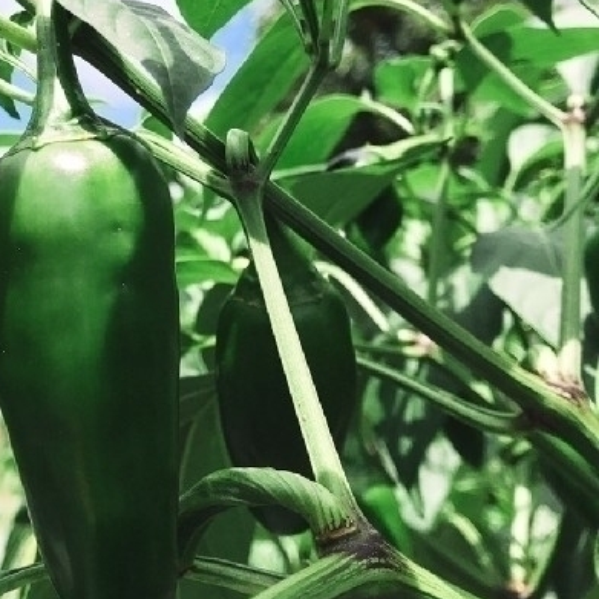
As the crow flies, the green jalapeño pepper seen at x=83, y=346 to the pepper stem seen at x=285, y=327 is 3 cm.
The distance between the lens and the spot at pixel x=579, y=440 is 32 cm.
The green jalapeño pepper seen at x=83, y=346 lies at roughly 27 cm from the camera.
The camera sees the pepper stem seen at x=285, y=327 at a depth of 28 cm.
